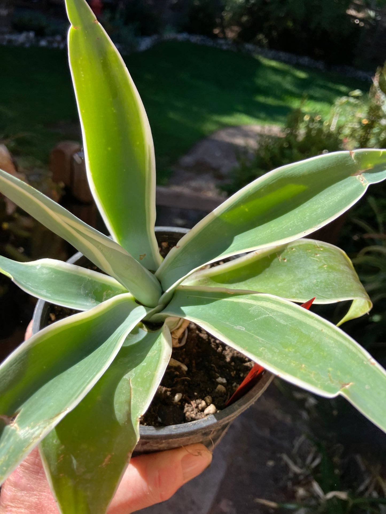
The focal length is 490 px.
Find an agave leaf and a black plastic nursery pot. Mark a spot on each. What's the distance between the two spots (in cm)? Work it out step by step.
Agave leaf: at (292, 274), depth ≈ 29.9 cm
Black plastic nursery pot: at (182, 430), depth ≈ 28.8 cm
Offset across the image ≈ 11.4 cm
Depth offset = 29.9 − 28.8 = 1.1 cm
Total distance = √(offset across the image² + depth offset²) = √(11.4² + 1.1²) = 11.5 cm
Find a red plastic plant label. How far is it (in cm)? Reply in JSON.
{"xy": [255, 372], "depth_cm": 29.0}
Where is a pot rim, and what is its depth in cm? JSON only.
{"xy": [194, 424], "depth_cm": 29.2}
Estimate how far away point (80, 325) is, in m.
0.271
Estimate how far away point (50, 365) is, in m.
0.251
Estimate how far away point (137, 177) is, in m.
0.304
